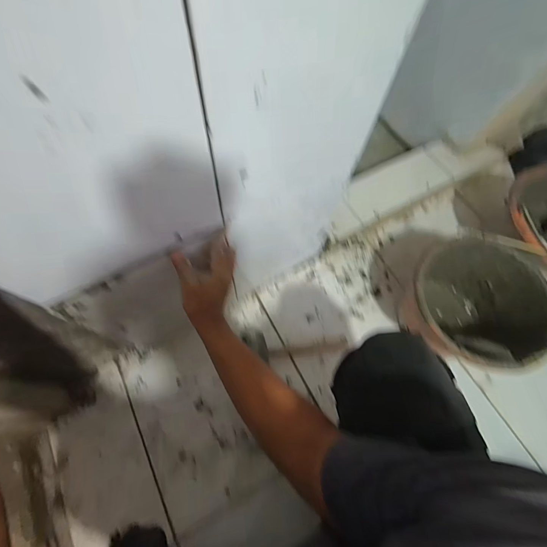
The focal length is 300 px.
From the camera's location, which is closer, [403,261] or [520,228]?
[520,228]

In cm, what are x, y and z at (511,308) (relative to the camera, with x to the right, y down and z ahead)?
(53.0, 7.7, 67.8)

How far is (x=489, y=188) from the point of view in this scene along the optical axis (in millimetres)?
881

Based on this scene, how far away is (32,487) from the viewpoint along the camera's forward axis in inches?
22.42

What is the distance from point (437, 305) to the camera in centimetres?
77.9

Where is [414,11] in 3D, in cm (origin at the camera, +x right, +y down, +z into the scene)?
(41.7, -78.1, 86.1)

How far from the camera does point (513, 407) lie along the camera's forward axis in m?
0.70

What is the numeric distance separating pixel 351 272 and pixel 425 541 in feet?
2.08

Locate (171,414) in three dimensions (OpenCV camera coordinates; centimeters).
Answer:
(-21.9, 30.0, 65.3)

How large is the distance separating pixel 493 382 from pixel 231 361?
2.196ft

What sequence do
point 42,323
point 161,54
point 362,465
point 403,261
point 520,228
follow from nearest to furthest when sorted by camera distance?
point 161,54
point 362,465
point 42,323
point 520,228
point 403,261

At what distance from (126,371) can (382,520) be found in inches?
23.29

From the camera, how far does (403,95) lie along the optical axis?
991 millimetres

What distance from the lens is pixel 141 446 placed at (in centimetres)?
62.7

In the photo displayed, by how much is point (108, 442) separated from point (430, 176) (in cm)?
111.3

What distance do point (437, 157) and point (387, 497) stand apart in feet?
3.25

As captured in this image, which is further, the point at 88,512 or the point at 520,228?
the point at 520,228

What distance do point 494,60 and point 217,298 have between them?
0.94m

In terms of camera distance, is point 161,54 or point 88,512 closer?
point 161,54

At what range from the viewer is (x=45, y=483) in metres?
0.59

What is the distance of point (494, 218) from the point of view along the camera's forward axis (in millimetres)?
843

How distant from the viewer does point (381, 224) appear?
0.85 metres

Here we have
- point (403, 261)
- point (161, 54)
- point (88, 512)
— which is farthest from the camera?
point (403, 261)
